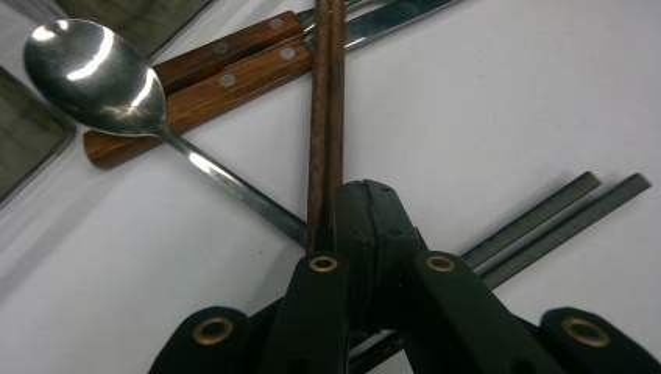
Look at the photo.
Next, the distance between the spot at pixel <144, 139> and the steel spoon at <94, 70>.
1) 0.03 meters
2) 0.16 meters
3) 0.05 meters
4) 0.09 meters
1

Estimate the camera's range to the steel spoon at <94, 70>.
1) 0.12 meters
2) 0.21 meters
1

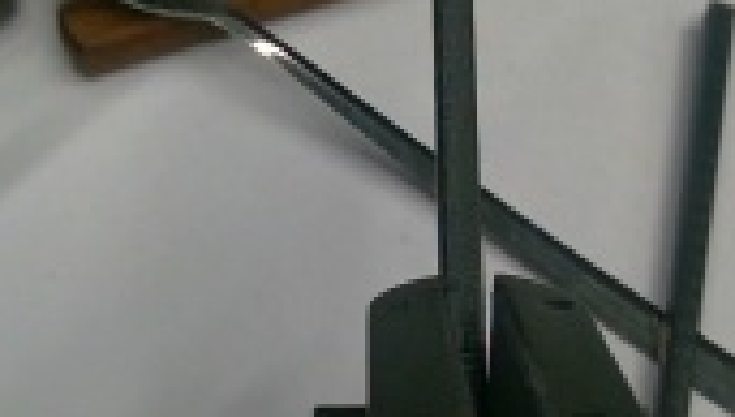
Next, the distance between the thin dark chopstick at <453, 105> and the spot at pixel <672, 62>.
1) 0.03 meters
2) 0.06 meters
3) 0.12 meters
3

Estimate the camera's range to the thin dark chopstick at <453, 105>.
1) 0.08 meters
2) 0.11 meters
2

